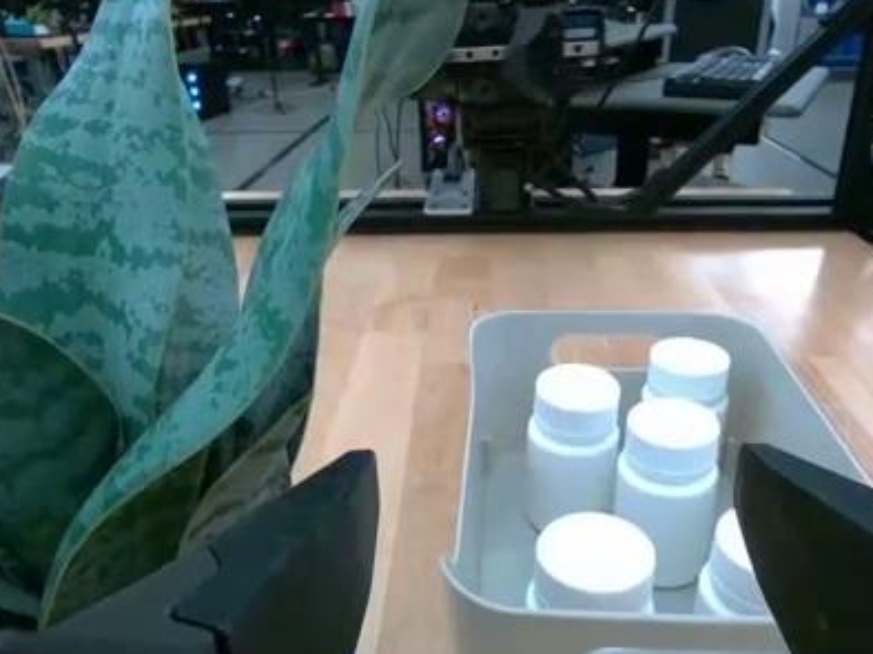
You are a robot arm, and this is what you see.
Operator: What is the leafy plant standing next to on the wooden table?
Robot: The leafy plant is next to a light grey bin.
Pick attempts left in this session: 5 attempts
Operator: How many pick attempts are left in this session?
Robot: There are 5 attempts left in this session.
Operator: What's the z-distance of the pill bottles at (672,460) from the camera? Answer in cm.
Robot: 26.9cm
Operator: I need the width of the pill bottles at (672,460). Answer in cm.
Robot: 3.9cm
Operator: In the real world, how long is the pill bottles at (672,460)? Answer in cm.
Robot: 7.5cm
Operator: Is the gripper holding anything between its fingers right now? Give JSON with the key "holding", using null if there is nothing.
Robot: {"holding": null}
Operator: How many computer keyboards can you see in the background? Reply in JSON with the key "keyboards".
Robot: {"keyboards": 1}
